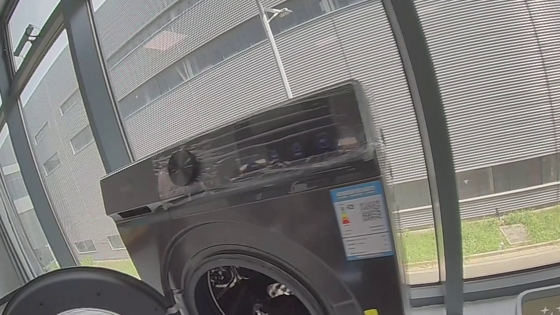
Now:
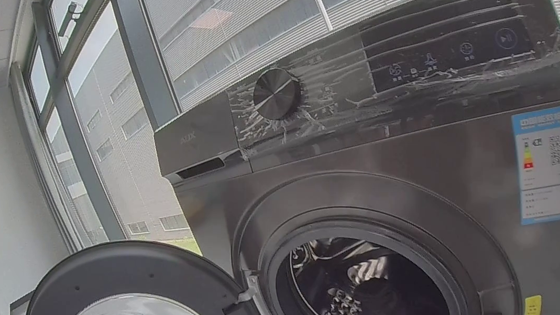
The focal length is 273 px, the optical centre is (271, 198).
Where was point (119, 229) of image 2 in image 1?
[65, 246]
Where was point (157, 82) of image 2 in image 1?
[104, 107]
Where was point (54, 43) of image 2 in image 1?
[9, 60]
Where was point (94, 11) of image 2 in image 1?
[50, 36]
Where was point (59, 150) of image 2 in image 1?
[7, 162]
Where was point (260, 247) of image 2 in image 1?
[181, 271]
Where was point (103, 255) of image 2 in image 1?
[61, 278]
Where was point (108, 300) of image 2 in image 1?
[64, 314]
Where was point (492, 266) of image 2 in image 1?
[336, 288]
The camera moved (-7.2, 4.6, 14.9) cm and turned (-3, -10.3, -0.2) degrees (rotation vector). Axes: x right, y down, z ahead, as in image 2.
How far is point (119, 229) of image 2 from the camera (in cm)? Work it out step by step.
Same point in image 1: (65, 246)
Lens distortion: too large to triangulate
Depth ≈ 243.8 cm
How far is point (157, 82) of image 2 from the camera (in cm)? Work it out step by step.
Same point in image 1: (104, 107)
Lens distortion: too large to triangulate
Depth ≈ 131.1 cm
